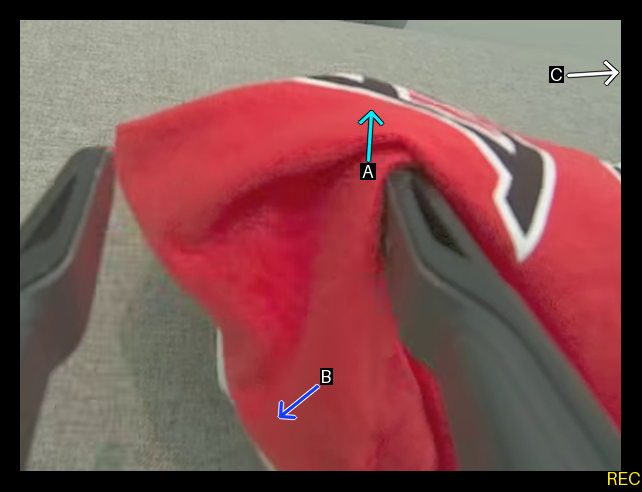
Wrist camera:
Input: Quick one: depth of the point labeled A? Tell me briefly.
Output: About 4.0 inches from the camera.
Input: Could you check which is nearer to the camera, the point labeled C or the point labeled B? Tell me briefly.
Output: Should be the point labeled B.
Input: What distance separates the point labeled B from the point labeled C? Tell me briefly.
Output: Best guess: 14.5 inches.
